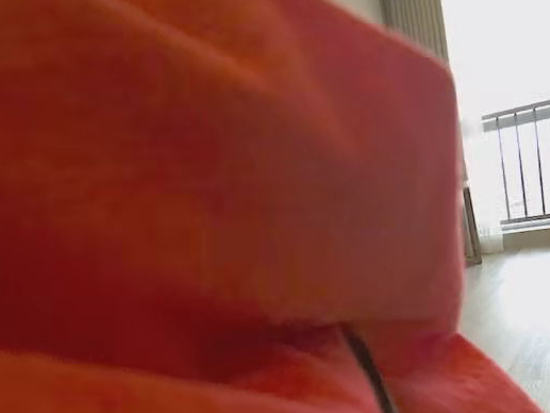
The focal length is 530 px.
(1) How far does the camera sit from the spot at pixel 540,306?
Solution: 199.8 cm
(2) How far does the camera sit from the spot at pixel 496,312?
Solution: 203.5 cm
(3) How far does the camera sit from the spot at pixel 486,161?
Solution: 343.4 cm
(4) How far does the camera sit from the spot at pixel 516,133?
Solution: 340.5 cm
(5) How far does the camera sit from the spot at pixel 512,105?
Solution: 342.3 cm
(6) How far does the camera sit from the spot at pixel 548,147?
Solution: 330.7 cm
